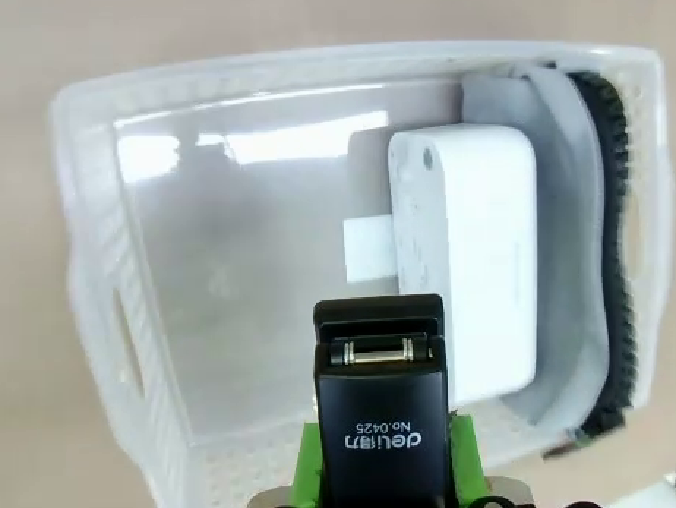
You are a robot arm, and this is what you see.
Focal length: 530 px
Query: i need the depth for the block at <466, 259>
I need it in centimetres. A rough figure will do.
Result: The camera is 23 centimetres from the block at <466, 259>.
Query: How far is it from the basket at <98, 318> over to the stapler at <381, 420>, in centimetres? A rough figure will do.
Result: I get 13 centimetres.
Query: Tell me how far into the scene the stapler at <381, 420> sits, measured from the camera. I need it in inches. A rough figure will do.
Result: Depth: 4 inches.
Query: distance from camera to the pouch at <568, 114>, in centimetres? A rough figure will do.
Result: The depth is 21 centimetres.
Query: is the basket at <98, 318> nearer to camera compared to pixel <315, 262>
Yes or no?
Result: yes
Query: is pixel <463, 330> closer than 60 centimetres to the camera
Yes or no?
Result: yes
